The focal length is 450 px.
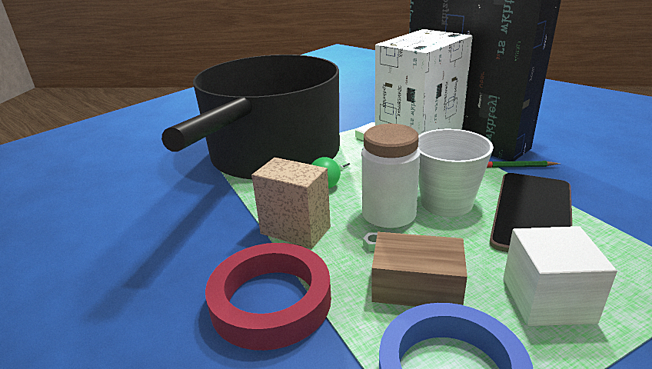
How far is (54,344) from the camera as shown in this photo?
374 mm

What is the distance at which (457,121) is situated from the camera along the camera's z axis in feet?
1.968

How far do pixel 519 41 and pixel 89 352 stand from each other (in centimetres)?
54.9

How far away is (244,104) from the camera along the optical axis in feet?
1.704

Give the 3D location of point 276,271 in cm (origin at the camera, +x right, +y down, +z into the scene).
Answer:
(-4.8, 8.4, 43.4)

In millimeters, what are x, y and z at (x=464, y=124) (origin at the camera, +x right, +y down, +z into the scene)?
(196, -85, 634)

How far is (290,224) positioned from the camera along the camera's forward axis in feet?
1.513

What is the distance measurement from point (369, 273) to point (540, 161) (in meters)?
0.310

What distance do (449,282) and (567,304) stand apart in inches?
3.56

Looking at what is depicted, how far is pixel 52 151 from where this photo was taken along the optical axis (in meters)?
0.714

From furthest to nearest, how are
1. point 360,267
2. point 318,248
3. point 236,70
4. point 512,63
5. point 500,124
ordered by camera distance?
point 236,70, point 500,124, point 512,63, point 318,248, point 360,267

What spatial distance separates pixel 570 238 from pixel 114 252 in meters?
0.441

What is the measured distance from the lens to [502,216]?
0.483 metres

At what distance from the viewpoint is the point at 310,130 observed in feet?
1.901

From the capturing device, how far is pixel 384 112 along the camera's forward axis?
1.877ft

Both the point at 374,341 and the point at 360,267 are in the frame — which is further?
the point at 360,267

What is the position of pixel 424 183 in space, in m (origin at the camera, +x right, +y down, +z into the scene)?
(0.108, -0.001, 0.494)

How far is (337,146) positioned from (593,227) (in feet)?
1.092

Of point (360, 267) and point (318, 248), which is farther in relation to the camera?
point (318, 248)

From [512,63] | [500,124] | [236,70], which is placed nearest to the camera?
[512,63]

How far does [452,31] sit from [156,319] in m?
0.492

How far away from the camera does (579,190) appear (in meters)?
0.540
